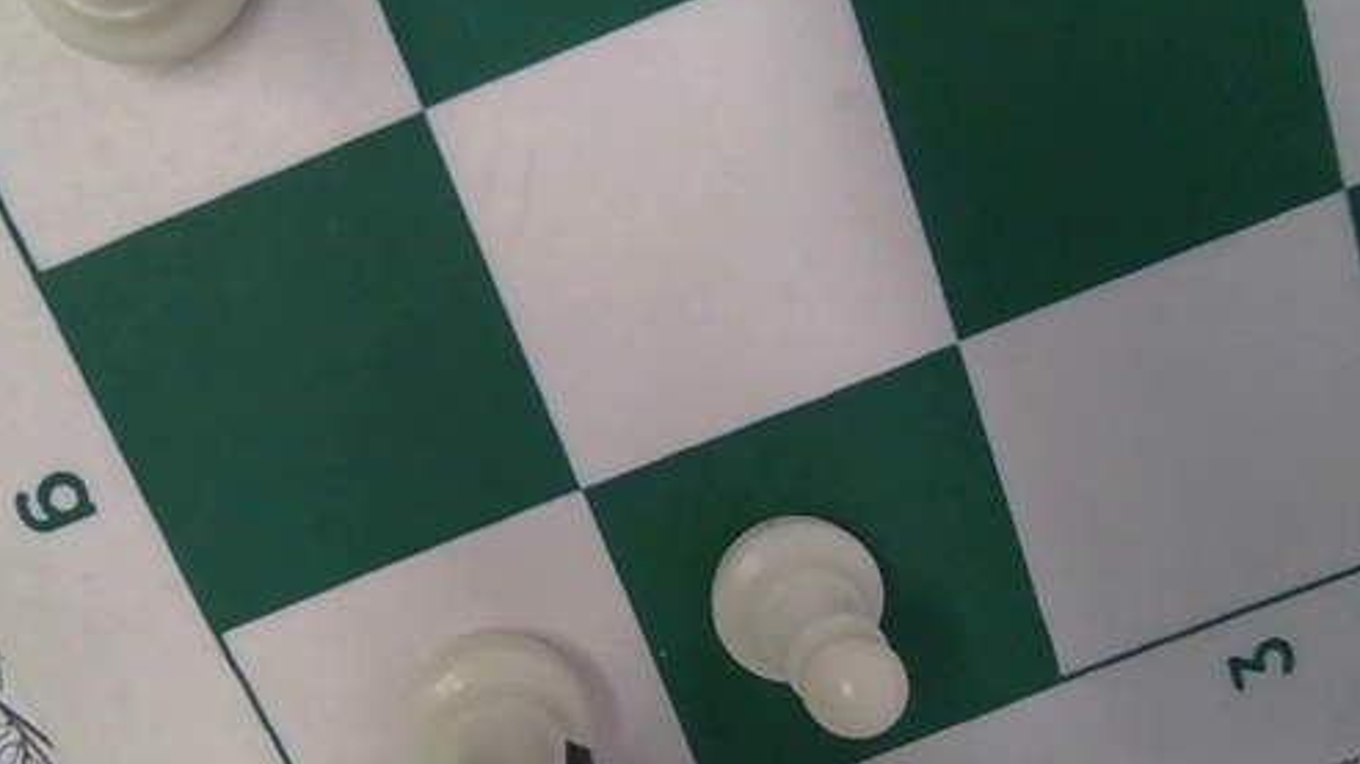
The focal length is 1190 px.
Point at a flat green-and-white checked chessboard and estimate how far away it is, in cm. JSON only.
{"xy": [630, 249], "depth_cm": 10.5}
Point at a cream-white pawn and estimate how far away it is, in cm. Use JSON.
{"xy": [806, 621], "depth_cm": 10.4}
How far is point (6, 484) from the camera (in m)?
0.11
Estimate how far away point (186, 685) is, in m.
0.11
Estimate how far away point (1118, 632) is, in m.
0.12
